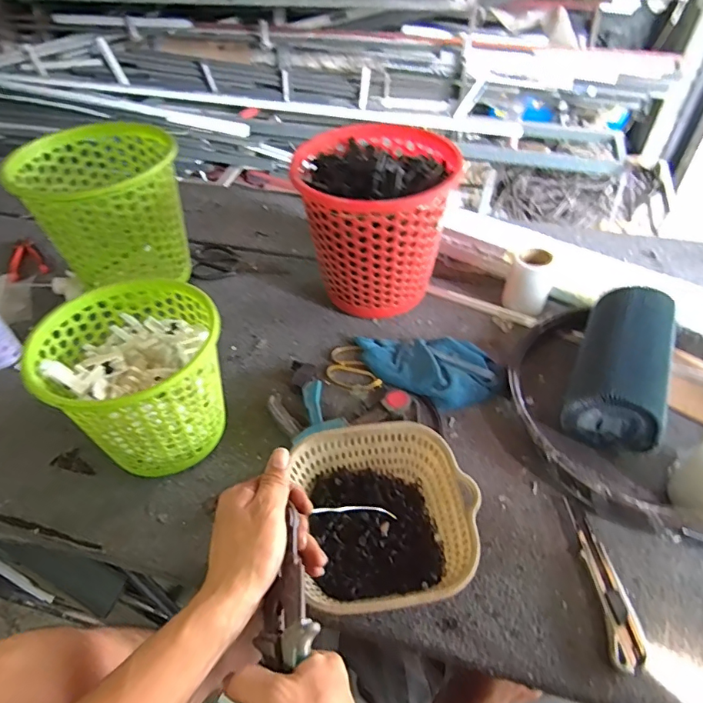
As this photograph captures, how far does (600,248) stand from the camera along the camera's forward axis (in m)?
1.047

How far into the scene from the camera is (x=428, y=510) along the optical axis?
1.873 feet

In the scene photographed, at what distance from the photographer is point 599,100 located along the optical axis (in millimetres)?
2133

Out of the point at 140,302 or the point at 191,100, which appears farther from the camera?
the point at 191,100

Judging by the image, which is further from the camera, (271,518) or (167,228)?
(167,228)

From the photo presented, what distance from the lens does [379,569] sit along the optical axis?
1.736ft

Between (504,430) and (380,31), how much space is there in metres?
2.114

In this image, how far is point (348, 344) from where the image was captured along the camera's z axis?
0.811 m

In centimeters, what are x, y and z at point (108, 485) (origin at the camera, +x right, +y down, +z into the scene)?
(-31.9, 17.6, 62.6)

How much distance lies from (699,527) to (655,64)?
2228 mm

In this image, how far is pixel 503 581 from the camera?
20.88 inches

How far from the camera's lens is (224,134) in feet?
7.070

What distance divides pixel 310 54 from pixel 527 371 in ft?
6.892

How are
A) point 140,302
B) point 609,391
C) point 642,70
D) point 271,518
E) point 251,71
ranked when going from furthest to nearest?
point 251,71 → point 642,70 → point 140,302 → point 609,391 → point 271,518

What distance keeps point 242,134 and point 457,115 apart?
98.9 cm

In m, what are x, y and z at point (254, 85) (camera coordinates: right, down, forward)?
(-0.483, -1.319, 2.371)

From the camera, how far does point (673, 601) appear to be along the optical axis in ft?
1.690

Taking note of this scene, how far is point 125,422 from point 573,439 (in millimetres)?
572

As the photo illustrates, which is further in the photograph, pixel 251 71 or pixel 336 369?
pixel 251 71

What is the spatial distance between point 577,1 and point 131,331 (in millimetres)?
2423

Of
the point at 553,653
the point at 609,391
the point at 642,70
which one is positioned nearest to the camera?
the point at 553,653

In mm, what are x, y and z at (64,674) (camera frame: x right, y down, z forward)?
(-214, 241, 357)

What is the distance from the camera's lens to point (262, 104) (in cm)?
235.8
